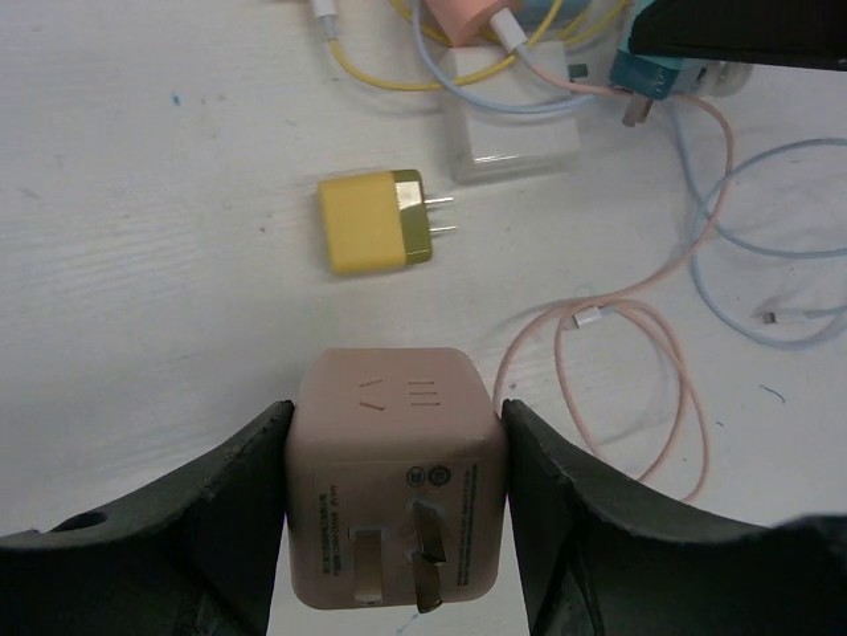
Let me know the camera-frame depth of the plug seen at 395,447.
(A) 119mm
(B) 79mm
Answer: A
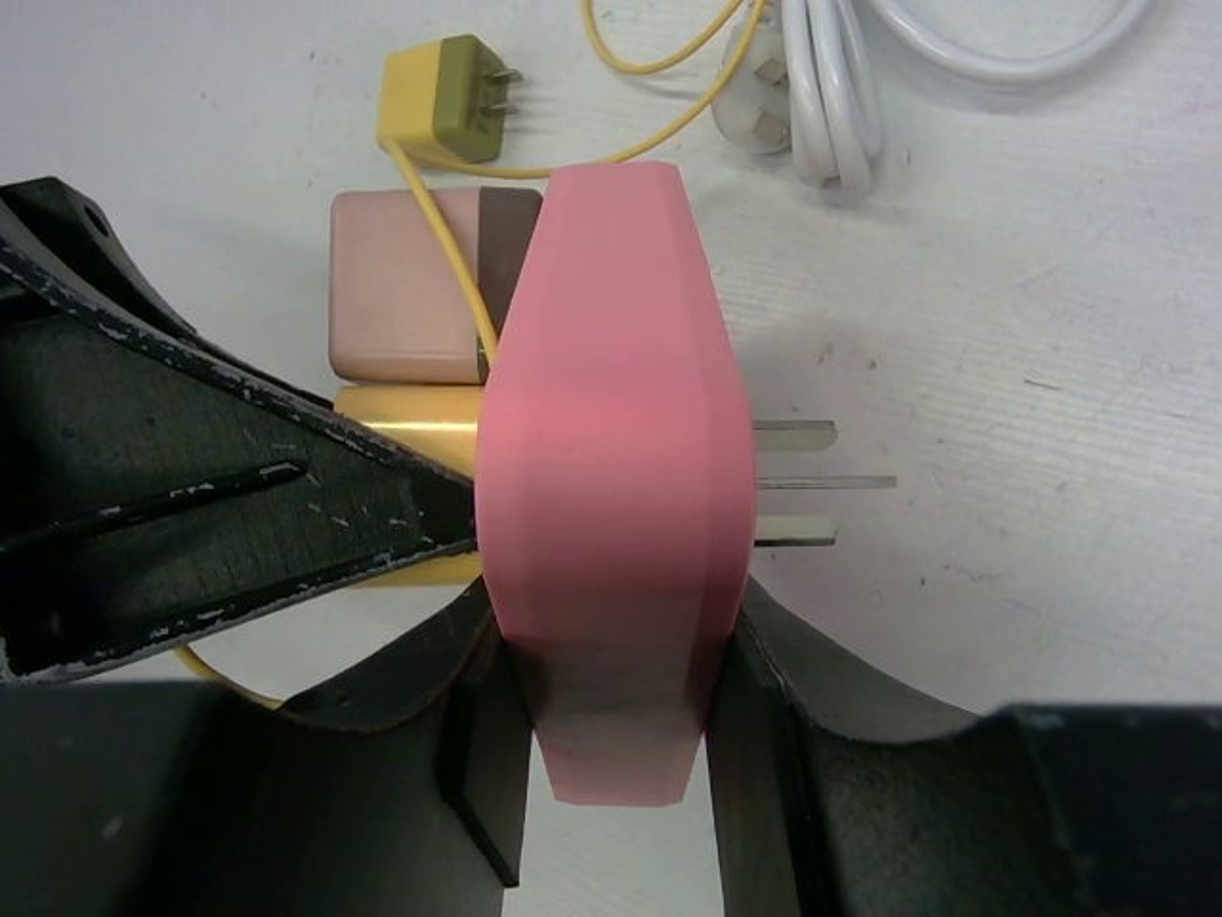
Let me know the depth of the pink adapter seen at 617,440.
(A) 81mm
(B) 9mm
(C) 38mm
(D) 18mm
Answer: A
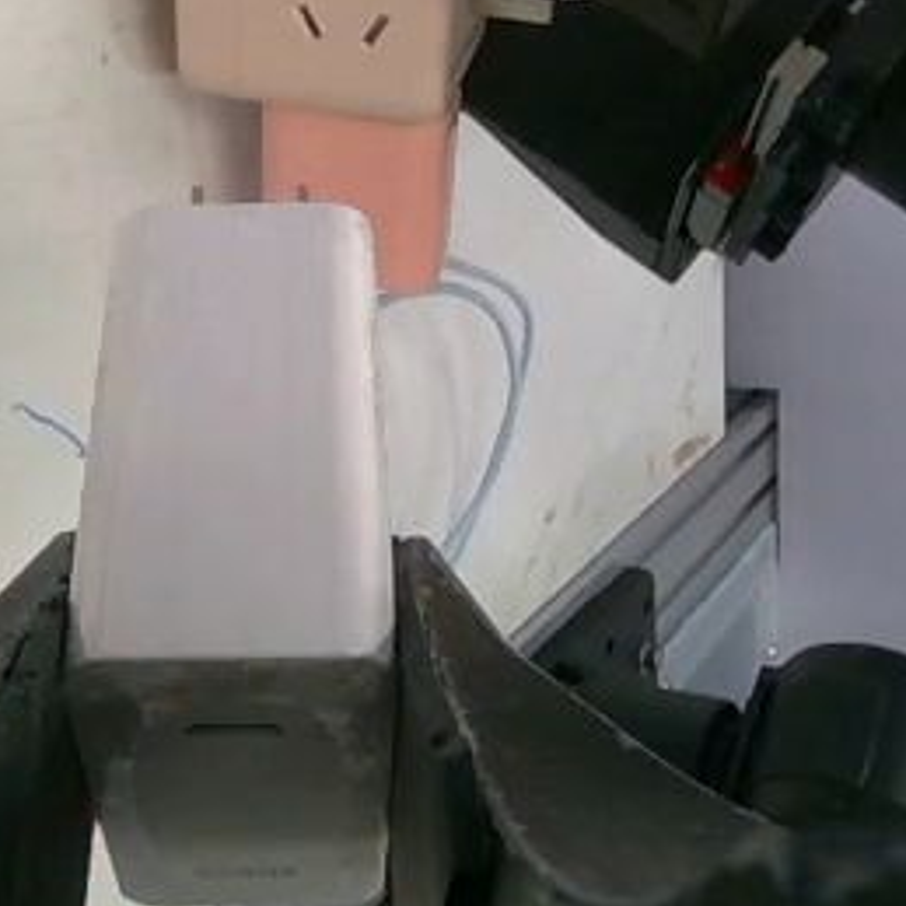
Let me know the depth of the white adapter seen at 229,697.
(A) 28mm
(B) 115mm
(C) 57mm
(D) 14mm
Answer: B
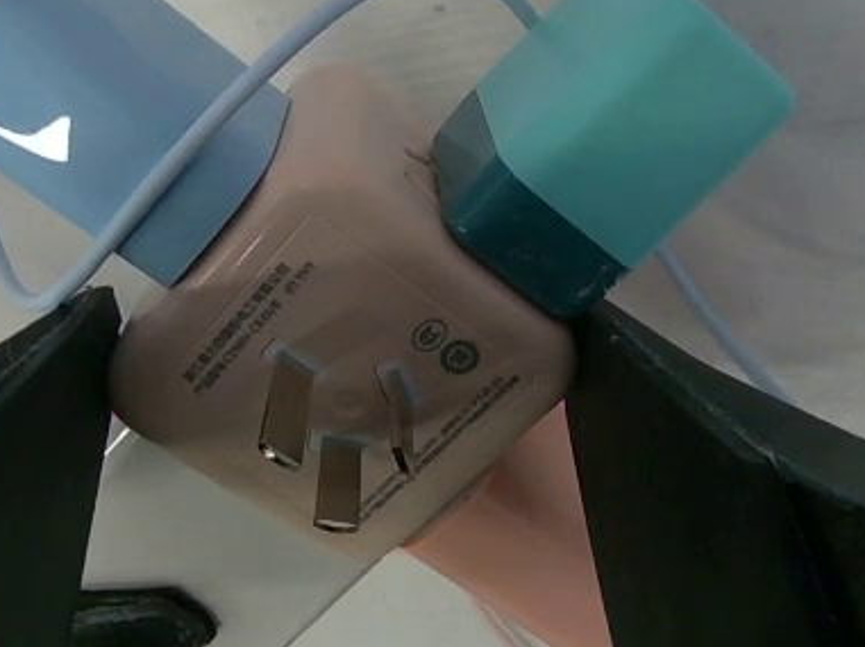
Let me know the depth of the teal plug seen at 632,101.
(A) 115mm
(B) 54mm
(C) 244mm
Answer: A
